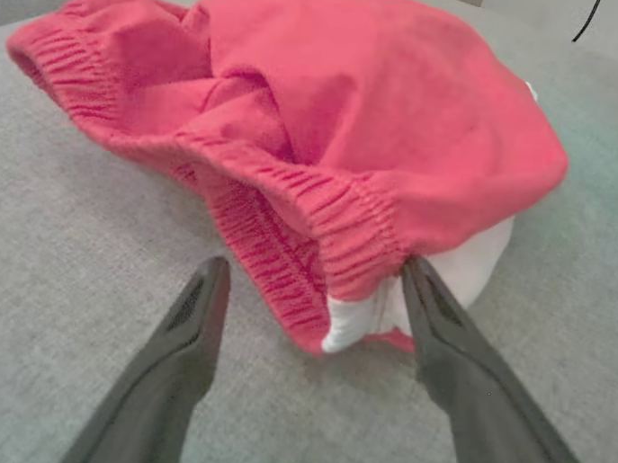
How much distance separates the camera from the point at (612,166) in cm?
about 27.0 centimeters
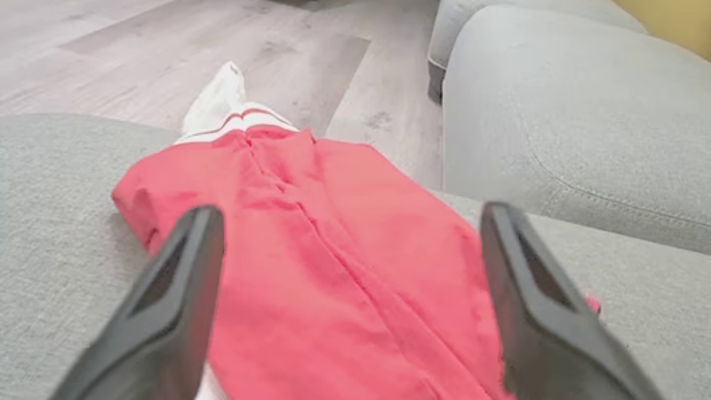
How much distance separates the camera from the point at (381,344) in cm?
about 23.2 centimeters
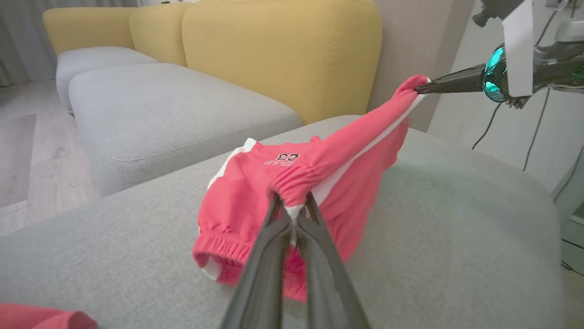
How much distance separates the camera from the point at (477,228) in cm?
about 29.6 centimeters
